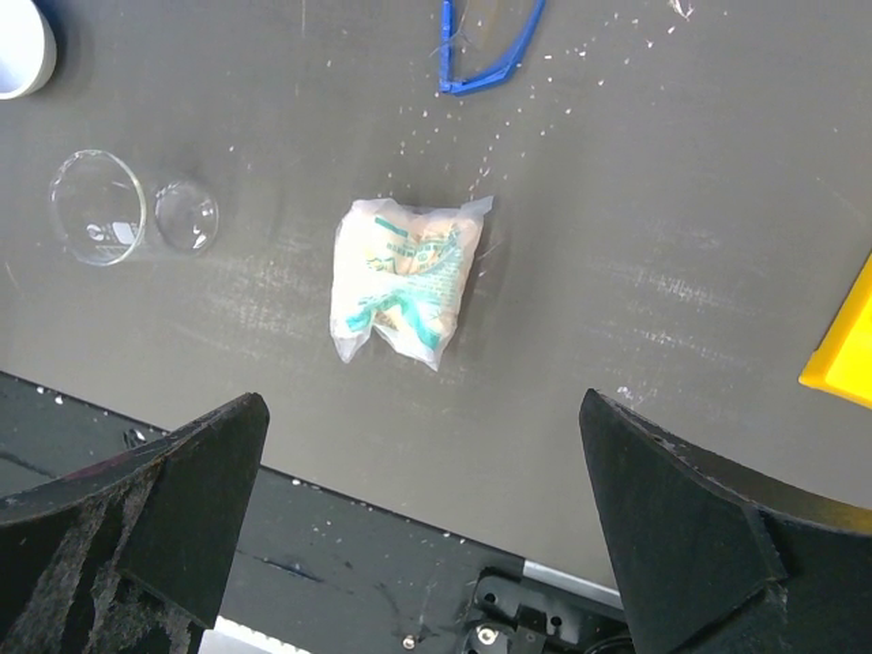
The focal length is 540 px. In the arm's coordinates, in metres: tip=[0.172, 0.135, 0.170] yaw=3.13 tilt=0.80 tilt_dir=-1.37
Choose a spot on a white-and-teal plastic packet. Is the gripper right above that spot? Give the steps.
White-and-teal plastic packet: pixel (401, 258)
Where the gripper would land: (487, 340)
Gap right in the picture: about -0.044 m
Gap up in the picture: about 0.046 m
Picture right, in the arm's axes = (cos(yaw), sin(yaw)) = (cos(3.13), sin(3.13)) = (-1.000, 0.012)
Picture up, in the arm's axes = (-sin(yaw), cos(yaw)) = (-0.012, -1.000)
Move = gap right * picture right + gap up * picture up = -0.044 * (-1.000, 0.012) + 0.046 * (-0.012, -1.000) = (0.043, -0.047) m
New position = tip + move = (0.172, 0.135) + (0.043, -0.047) = (0.215, 0.088) m
Length of the move = sqrt(0.043^2 + (-0.047)^2) = 0.064 m
Lined up (within 0.02 m)? 0.064 >= 0.02, so no
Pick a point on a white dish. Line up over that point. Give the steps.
White dish: pixel (29, 51)
Where the gripper would land: (487, 340)
Gap right in the picture: about -0.279 m
Gap up in the picture: about 0.173 m
Picture right, in the arm's axes = (cos(yaw), sin(yaw)) = (cos(3.13), sin(3.13)) = (-1.000, 0.012)
Picture up, in the arm's axes = (-sin(yaw), cos(yaw)) = (-0.012, -1.000)
Move = gap right * picture right + gap up * picture up = -0.279 * (-1.000, 0.012) + 0.173 * (-0.012, -1.000) = (0.277, -0.176) m
New position = tip + move = (0.172, 0.135) + (0.277, -0.176) = (0.449, -0.041) m
Length of the move = sqrt(0.277^2 + (-0.176)^2) = 0.328 m
Lined up already (within 0.02 m)? 0.328 >= 0.02, so no
